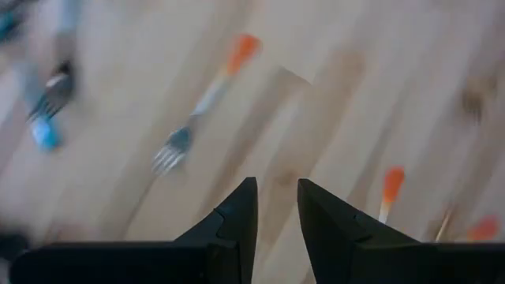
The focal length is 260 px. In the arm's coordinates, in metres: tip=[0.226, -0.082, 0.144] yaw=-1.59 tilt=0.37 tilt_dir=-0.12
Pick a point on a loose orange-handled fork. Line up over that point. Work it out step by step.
Loose orange-handled fork: pixel (200, 106)
Going straight down, the gripper lands at: (258, 166)
Offset right in the picture ≈ -0.061 m
Offset up in the picture ≈ 0.062 m
Picture right, in the arm's axes = (cos(yaw), sin(yaw)) = (cos(-1.59), sin(-1.59)) = (-0.019, -1.000)
Picture up, in the arm's axes = (-sin(yaw), cos(yaw)) = (1.000, -0.019)
Move = offset right · picture right + offset up · picture up = -0.061 · (-0.019, -1.000) + 0.062 · (1.000, -0.019) = (0.063, 0.060) m
New position = tip + move = (0.226, -0.082) + (0.063, 0.060) = (0.289, -0.022) m
Distance to move = √(0.063² + 0.060²) = 0.087 m
Lined up already (within 0.02 m)? 0.087 ≥ 0.02, so no
